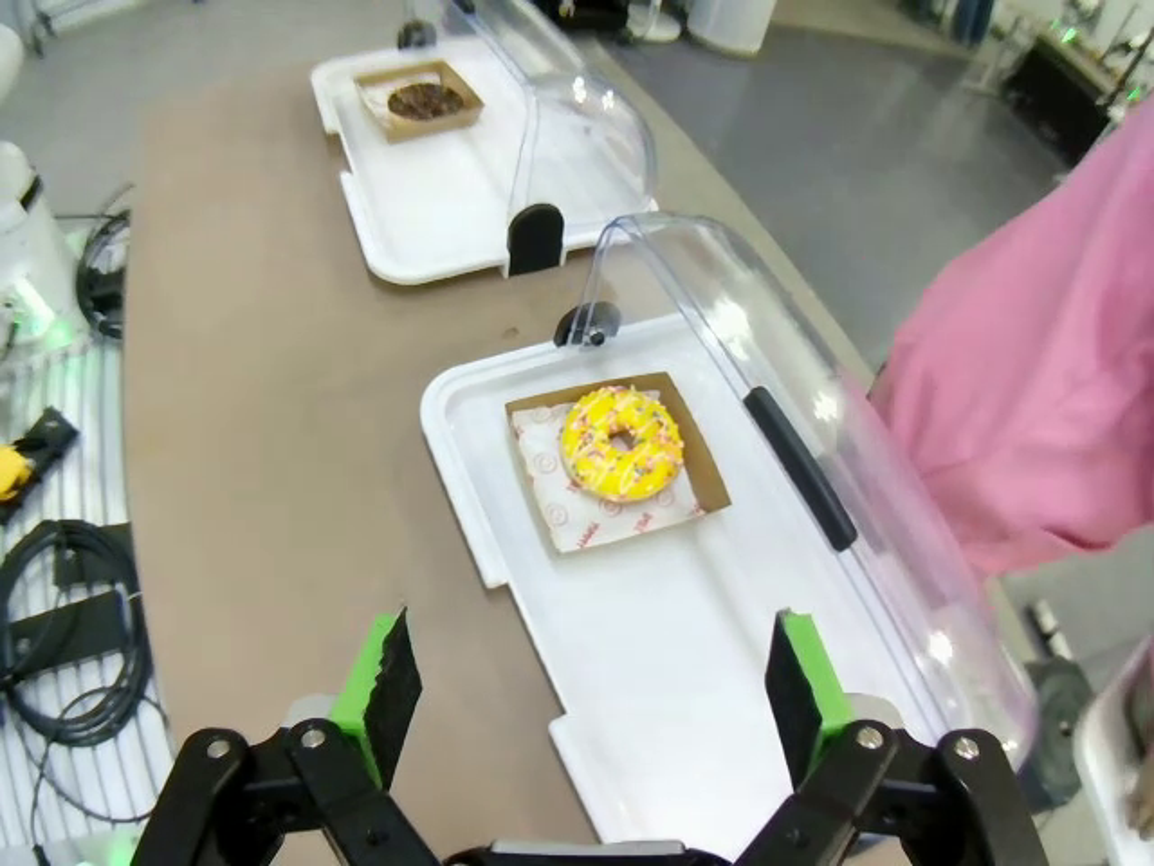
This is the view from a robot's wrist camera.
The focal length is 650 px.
[request] Give me the signed offset of the yellow donut from the camera along each of the axes x right, y down, z forward, in centimeters.
[reply] (3.4, 2.2, 48.1)
